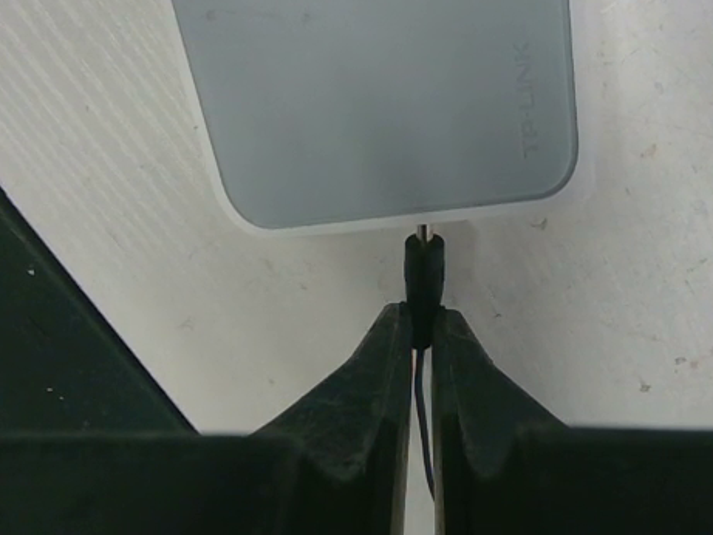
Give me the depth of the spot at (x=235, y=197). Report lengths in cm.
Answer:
Approximately 12.9 centimetres
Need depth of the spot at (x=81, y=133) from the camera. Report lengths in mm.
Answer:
Approximately 154 millimetres
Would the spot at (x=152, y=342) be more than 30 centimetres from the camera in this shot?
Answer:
No
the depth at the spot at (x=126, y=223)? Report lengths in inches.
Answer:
Approximately 6.4 inches
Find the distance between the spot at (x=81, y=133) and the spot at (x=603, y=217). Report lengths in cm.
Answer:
Approximately 11.6 centimetres
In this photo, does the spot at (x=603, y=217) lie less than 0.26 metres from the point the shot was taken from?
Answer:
Yes
